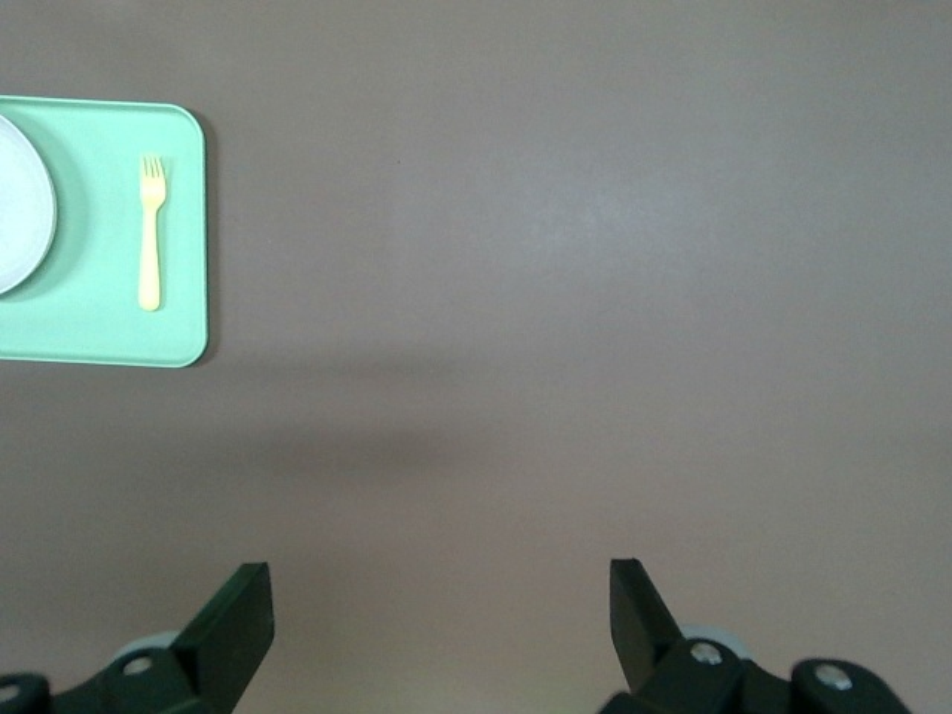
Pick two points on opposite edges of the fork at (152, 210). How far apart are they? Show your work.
True size ≈ 15.7 cm
Opposite edges: (151, 310), (153, 155)
Size in pixels = √((153 − 151)² + (310 − 155)²) = 155 px
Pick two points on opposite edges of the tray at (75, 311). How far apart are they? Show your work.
True size ≈ 26.7 cm
Opposite edges: (104, 101), (104, 363)
Size in pixels = 363 − 101 = 262 px
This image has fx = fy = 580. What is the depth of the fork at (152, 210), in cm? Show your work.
Depth = focal length × true size ÷ size in pixels = 580 × 15.7 ÷ 155 = 58.7 cm
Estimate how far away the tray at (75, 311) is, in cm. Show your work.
Depth = focal length × true size ÷ size in pixels = 580 × 26.7 ÷ 262 = 59.1 cm
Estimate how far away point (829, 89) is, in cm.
55.7
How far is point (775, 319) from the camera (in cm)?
59.1
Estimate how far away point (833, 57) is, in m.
0.553
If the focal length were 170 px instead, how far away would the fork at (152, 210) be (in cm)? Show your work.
Depth = focal length × true size ÷ size in pixels = 170 × 15.7 ÷ 155 = 17.2 cm
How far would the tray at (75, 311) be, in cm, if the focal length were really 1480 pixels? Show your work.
Depth = focal length × true size ÷ size in pixels = 1480 × 26.7 ÷ 262 = 150.8 cm
